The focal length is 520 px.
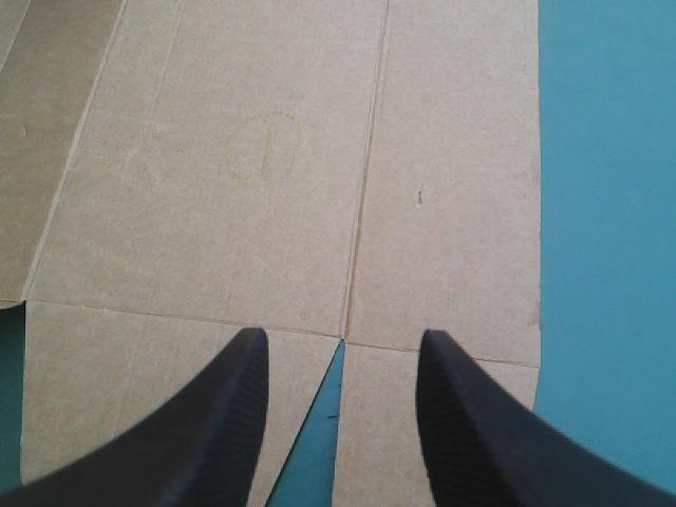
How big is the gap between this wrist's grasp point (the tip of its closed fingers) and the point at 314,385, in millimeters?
157

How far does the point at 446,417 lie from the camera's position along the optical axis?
9.6cm

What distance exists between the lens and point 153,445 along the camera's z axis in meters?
0.073

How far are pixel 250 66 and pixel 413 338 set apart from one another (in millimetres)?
209

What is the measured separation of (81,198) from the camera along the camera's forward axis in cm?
32.7

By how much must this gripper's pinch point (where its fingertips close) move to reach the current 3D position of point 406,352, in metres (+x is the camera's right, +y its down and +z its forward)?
(0.035, 0.032, 0.150)

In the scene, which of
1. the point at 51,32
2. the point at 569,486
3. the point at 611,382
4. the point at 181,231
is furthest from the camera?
the point at 51,32

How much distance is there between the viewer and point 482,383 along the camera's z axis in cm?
9.4

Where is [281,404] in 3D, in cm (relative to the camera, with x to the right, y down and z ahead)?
(-2.9, 9.0, 26.9)

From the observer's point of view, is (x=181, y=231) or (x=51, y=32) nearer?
(x=181, y=231)

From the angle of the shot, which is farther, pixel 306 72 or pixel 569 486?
pixel 306 72

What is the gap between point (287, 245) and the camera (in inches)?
11.86

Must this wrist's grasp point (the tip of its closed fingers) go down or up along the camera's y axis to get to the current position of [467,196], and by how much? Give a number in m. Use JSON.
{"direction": "up", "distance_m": 0.050}

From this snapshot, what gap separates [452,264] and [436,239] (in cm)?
1.7

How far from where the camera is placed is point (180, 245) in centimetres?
30.8

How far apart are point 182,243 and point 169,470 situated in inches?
9.98

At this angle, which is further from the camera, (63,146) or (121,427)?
(63,146)

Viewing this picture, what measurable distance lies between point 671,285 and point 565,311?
2.15 inches

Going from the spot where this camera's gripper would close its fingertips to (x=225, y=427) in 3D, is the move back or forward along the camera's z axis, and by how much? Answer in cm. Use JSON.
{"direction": "back", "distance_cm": 3.9}

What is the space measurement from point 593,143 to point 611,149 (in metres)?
0.010

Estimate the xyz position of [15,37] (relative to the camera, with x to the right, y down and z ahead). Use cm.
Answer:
(-23.5, -14.0, 38.5)

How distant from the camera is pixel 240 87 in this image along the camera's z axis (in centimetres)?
34.7

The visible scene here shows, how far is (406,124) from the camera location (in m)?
0.322

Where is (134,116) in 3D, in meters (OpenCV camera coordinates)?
(-0.133, -0.074, 0.347)

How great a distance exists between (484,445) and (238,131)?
288mm

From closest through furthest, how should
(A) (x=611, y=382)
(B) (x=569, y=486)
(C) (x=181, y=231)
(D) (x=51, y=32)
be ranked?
(B) (x=569, y=486) < (A) (x=611, y=382) < (C) (x=181, y=231) < (D) (x=51, y=32)

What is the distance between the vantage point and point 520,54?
0.330 meters
